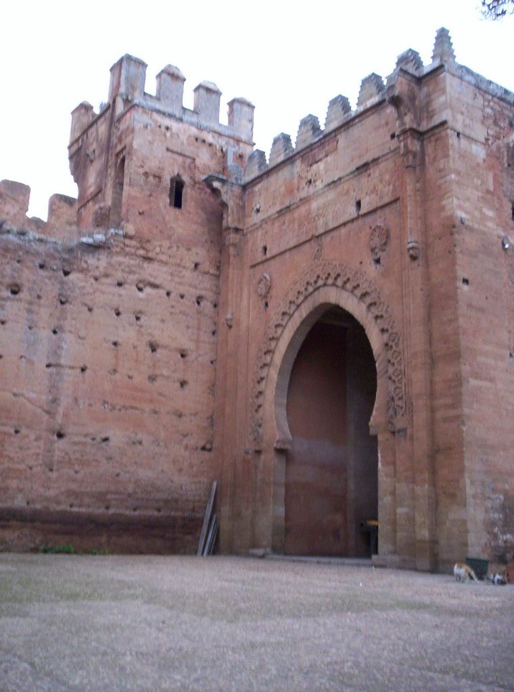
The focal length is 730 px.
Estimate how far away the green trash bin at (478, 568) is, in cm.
819.5
